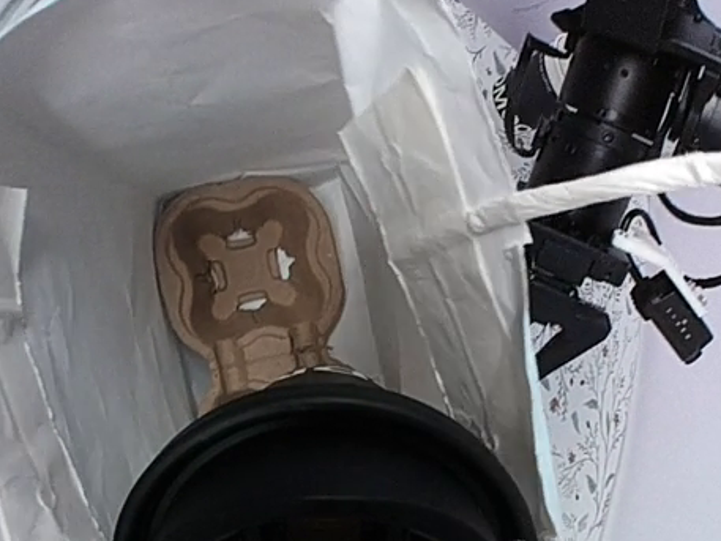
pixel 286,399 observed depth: 8.9 centimeters
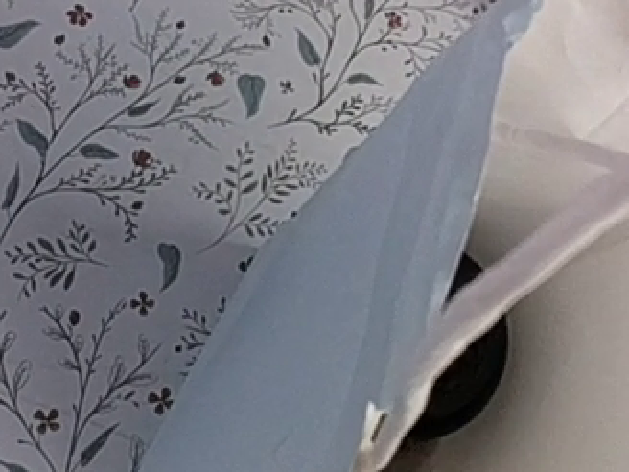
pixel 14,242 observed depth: 33.1 centimeters
